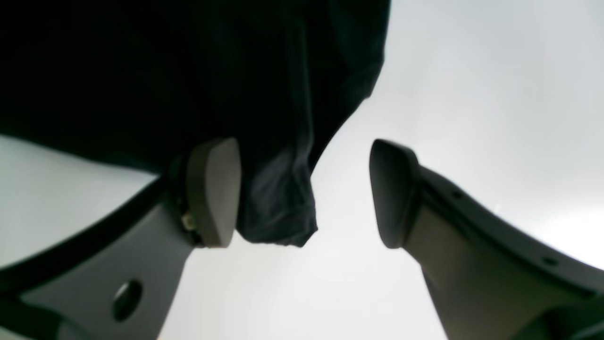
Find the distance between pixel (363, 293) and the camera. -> 24.1 centimeters
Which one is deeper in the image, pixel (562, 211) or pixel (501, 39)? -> pixel (562, 211)
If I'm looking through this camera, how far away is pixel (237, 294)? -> 22.1 centimeters
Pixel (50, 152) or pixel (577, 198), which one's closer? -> pixel (50, 152)
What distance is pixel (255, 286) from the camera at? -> 22.2 centimeters
